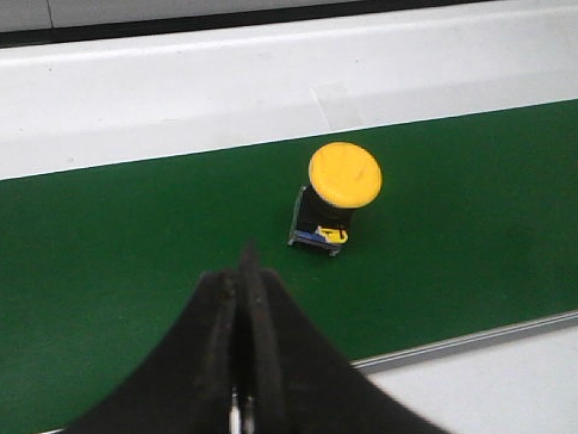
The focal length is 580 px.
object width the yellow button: 37 mm
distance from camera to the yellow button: 303 mm
